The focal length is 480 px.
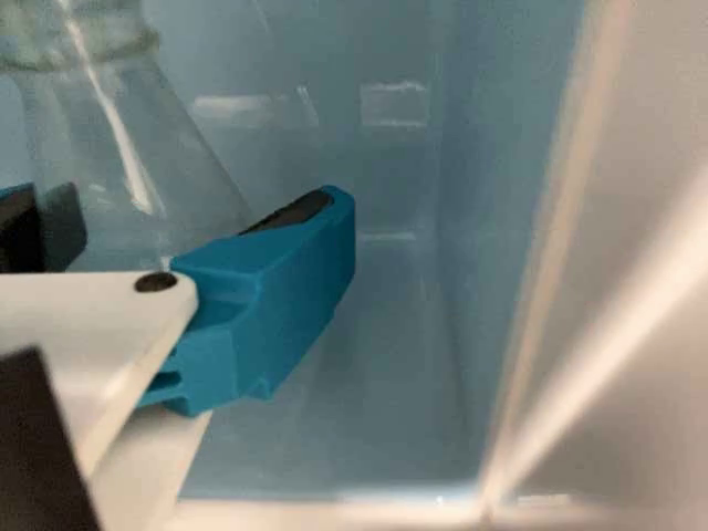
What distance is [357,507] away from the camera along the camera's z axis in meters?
0.138

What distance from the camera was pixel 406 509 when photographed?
13.7 cm

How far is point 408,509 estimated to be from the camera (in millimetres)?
137

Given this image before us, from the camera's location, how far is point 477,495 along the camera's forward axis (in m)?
0.137

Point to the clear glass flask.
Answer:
[132,143]

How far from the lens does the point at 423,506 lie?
13.7cm
